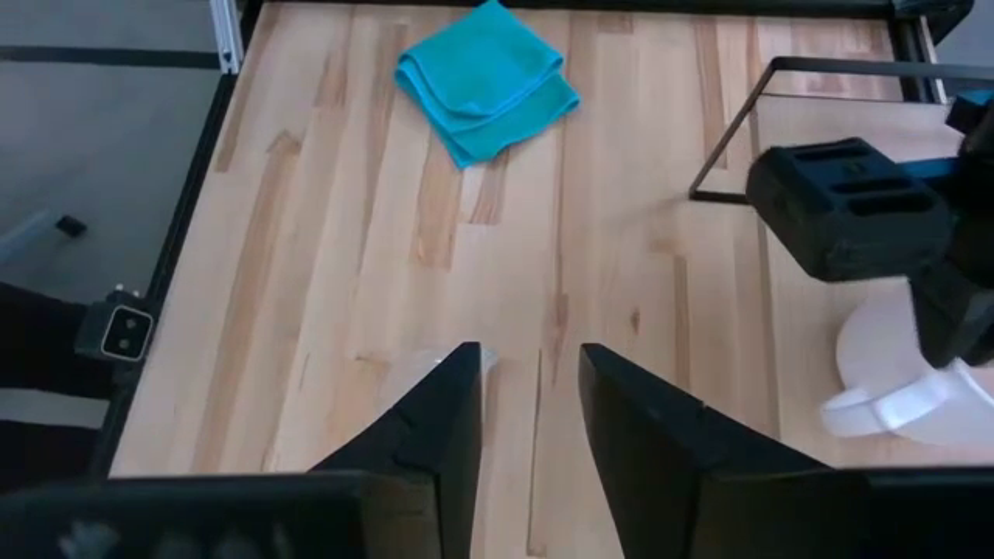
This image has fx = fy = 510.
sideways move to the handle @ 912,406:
right 17 centimeters
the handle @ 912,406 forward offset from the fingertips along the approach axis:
8 centimeters
